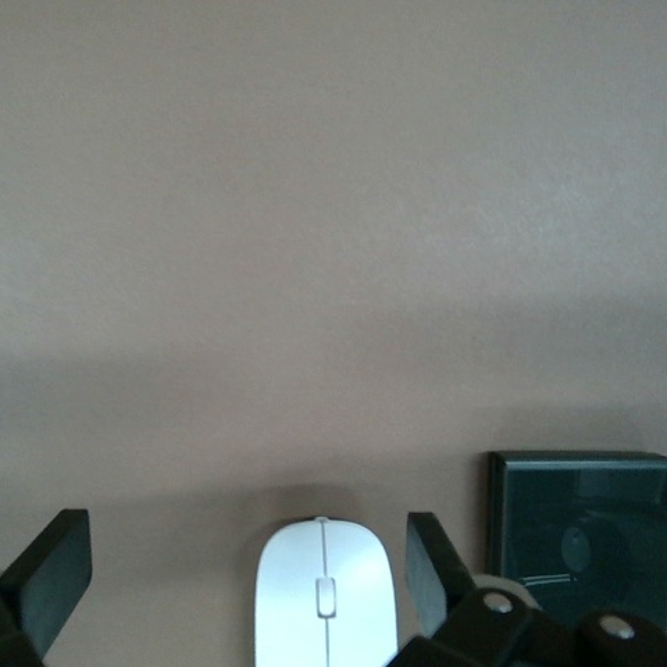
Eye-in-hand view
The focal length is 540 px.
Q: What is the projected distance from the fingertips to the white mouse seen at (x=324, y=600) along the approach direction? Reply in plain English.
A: Measured along the approach axis, the fingertips are short of the white mouse seen at (x=324, y=600) by 4.7cm.
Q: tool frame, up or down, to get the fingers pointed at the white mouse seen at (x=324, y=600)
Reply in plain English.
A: In gripper coordinates, pointing straight at the white mouse seen at (x=324, y=600) requires the gripper to move down.
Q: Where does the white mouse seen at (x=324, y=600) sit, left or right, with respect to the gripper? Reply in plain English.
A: To line up with the white mouse seen at (x=324, y=600), the gripper must shift right.
